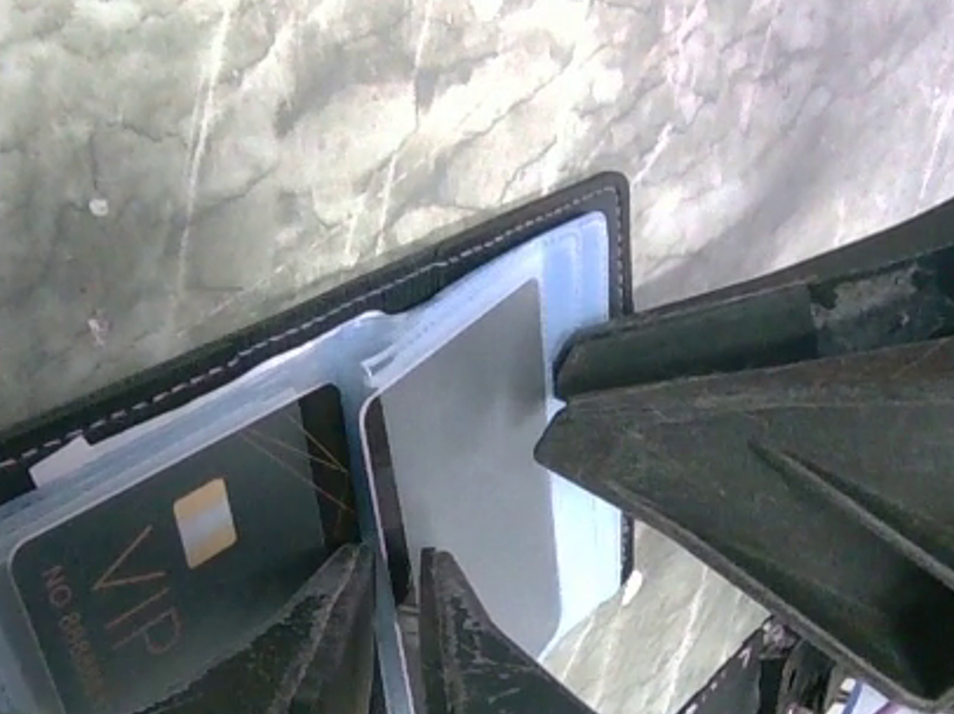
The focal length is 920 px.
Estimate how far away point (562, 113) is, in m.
0.172
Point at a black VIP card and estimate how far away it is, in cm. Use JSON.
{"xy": [165, 576], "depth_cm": 12.4}
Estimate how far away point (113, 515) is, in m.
0.117
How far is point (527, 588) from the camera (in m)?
0.196
